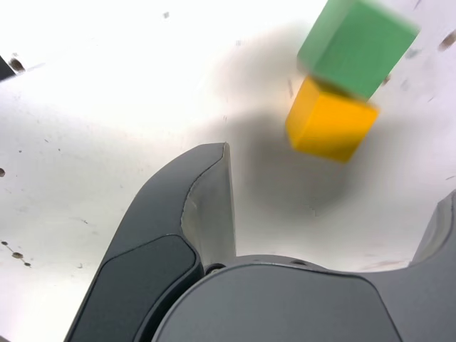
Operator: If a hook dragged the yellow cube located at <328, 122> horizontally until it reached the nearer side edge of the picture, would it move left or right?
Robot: right
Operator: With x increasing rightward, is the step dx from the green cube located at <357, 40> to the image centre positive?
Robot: no
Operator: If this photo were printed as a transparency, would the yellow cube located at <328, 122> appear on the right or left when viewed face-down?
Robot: left
